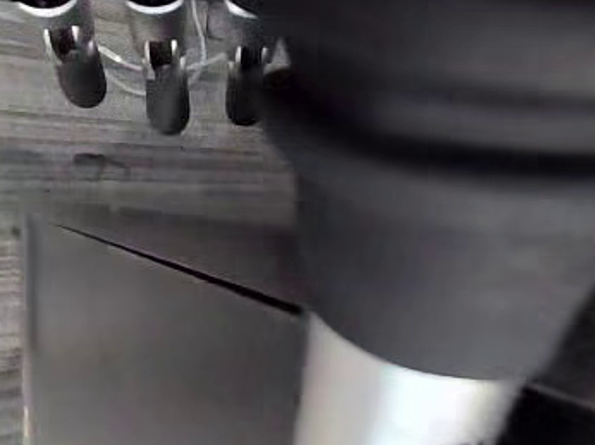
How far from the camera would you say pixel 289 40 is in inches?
2.63

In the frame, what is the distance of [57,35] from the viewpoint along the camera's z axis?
5.69 inches

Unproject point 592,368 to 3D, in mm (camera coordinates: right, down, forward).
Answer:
(46, 23, 91)

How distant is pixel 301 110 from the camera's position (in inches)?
2.64

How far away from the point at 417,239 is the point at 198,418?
132 mm

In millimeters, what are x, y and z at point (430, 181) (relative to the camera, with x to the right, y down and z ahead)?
(14, -5, 58)

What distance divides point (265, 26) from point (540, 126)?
38 mm

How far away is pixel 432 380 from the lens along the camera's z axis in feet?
0.226

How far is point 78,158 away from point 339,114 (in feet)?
2.066

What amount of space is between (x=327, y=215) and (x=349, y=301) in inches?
0.46

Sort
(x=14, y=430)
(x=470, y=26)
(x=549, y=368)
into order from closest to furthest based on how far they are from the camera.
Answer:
(x=470, y=26)
(x=549, y=368)
(x=14, y=430)

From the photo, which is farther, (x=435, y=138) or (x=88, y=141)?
(x=88, y=141)

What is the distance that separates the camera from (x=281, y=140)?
7.1 cm

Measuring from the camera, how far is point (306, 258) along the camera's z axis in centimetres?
7.5

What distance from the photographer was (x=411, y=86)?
56 mm

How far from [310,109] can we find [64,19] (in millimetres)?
106

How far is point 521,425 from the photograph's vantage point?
9.2 cm

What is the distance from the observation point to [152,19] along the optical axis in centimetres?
13.7

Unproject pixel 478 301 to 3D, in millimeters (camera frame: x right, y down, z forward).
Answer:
(20, 9, 64)

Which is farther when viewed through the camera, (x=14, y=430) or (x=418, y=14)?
(x=14, y=430)

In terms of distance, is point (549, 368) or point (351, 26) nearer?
point (351, 26)

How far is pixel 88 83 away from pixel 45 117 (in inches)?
19.22

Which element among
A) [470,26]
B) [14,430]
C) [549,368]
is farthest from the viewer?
[14,430]
